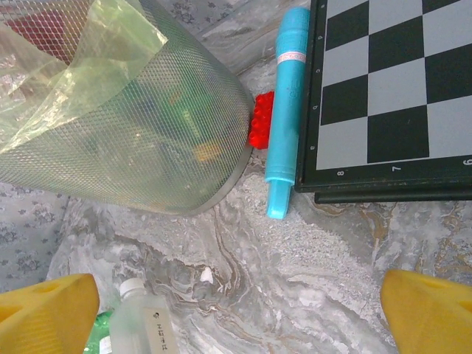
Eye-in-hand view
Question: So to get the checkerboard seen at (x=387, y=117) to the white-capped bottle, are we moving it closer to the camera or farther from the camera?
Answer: Farther.

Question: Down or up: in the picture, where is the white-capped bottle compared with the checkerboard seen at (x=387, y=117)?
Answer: Down.

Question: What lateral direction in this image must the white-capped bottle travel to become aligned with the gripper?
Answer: Right.

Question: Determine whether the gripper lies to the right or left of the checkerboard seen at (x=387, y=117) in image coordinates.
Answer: Left.

